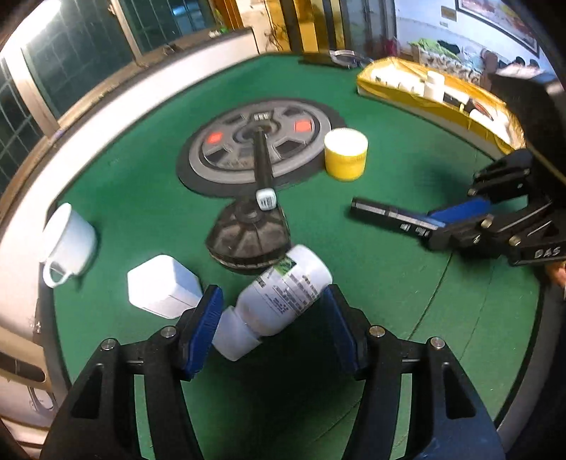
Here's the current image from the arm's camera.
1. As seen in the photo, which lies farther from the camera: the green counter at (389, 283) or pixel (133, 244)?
pixel (133, 244)
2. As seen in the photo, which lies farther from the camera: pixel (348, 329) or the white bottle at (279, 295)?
white bottle at (279, 295)
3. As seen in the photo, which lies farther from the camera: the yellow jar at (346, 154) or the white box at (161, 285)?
yellow jar
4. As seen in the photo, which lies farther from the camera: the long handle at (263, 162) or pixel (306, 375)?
long handle at (263, 162)
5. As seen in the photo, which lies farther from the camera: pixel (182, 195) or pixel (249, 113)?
pixel (249, 113)
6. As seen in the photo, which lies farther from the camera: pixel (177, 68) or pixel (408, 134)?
pixel (177, 68)
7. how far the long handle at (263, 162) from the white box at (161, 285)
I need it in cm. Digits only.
12.4
